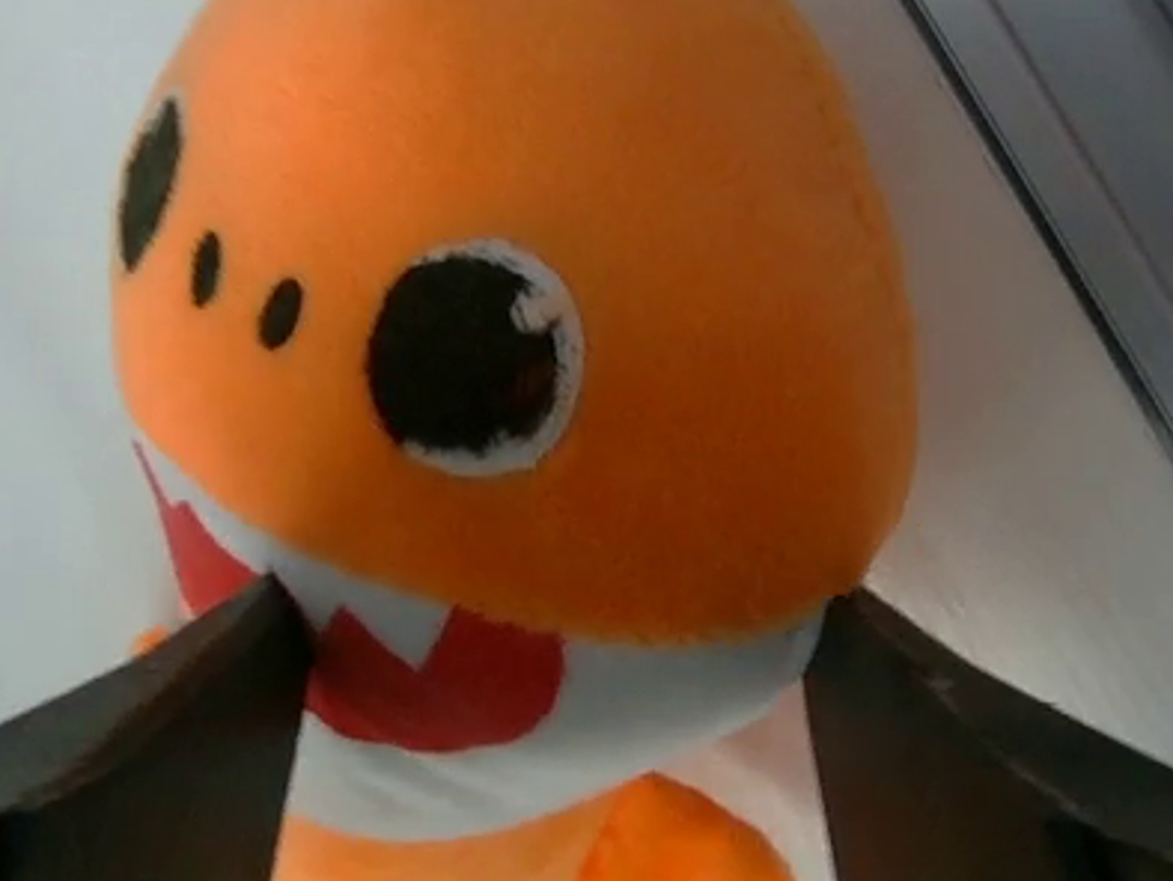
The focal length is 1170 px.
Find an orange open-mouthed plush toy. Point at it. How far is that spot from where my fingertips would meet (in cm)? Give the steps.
Where the fingertips would meet: pixel (554, 597), depth: about 14.9 cm
Orange open-mouthed plush toy: pixel (525, 284), depth: about 11.0 cm
Forward = object depth - fingertip depth = 11.0 - 14.9 = -3.9 cm
Right of the fingertips: about -0.2 cm
Down from the fingertips: about -3.5 cm
Straight-line distance = sqrt(forward^2 + right^2 + down^2) = sqrt((-3.9)^2 + (-0.2)^2 + (-3.5)^2) = 5.2 cm
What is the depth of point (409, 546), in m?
0.12
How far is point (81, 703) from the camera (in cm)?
9.9
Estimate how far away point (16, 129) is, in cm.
26.0
